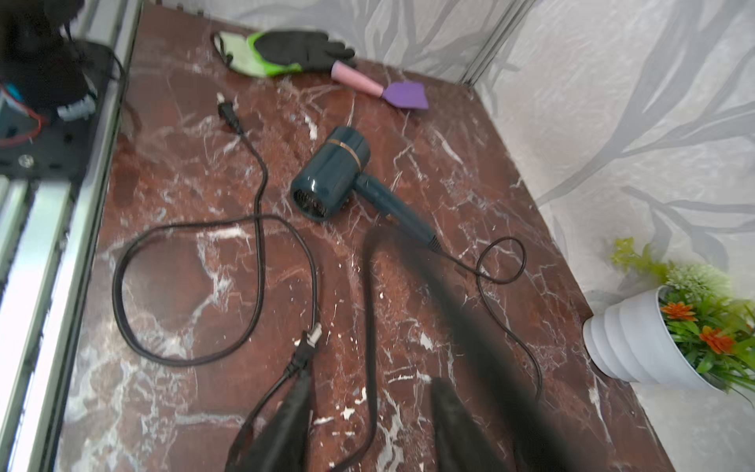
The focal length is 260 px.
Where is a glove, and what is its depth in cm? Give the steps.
Pixel: (271, 53)
Opposite edges: (220, 54), (354, 51)
Span in pixels = √((354 - 220)² + (54 - 51)²) = 134 px
Physical span ≈ 23.6 cm
Depth = focal length · physical span / span in pixels = 260 · 23.6 / 134 = 45.8 cm
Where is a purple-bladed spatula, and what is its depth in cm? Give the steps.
Pixel: (402, 94)
Opposite edges: (331, 74), (426, 99)
Span in pixels = √((426 - 331)² + (99 - 74)²) = 98 px
Physical span ≈ 19.8 cm
Depth = focal length · physical span / span in pixels = 260 · 19.8 / 98 = 52.5 cm
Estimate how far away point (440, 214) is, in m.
0.448
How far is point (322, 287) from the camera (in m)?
0.318
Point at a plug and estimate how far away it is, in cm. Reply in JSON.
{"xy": [226, 112], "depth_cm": 35.3}
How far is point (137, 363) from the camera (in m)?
0.229
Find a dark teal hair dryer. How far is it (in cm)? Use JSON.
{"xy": [331, 176], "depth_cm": 32.2}
